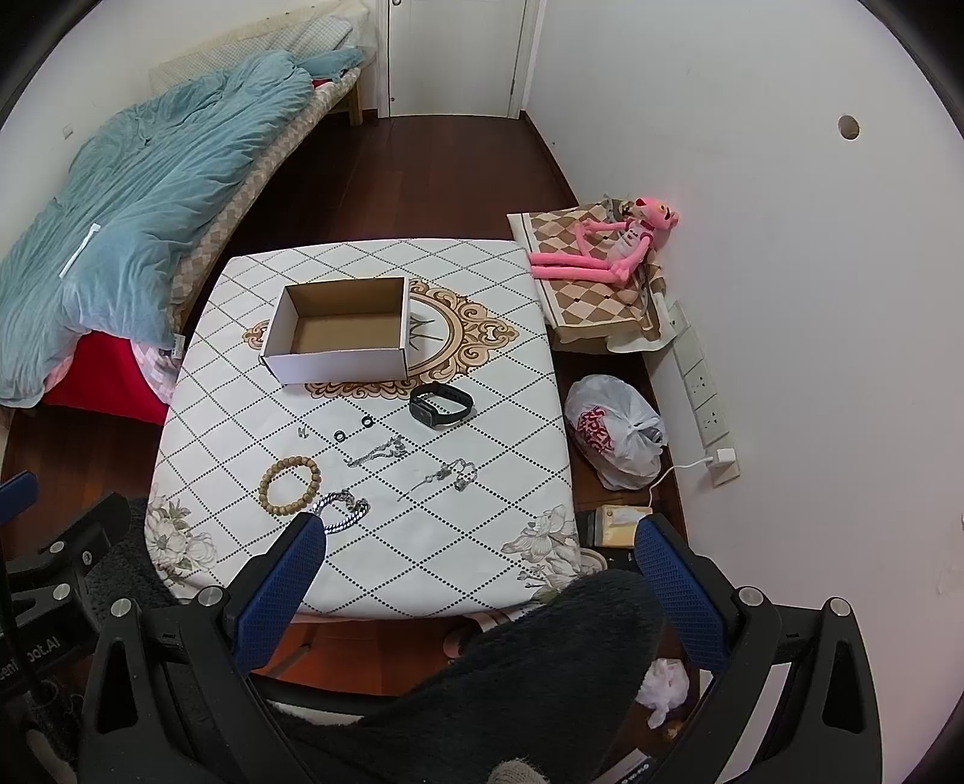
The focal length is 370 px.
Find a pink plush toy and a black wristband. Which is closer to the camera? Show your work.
Pink plush toy: pixel (647, 216), depth ~ 74.3 cm
Black wristband: pixel (420, 406), depth ~ 42.1 cm
Depths: 42.1 < 74.3
Closer: black wristband
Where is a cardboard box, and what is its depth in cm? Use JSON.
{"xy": [329, 330], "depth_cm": 49.1}
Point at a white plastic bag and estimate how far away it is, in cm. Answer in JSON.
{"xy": [617, 428], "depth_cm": 76.2}
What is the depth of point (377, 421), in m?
0.442
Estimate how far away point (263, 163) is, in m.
0.755
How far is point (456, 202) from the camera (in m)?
1.378
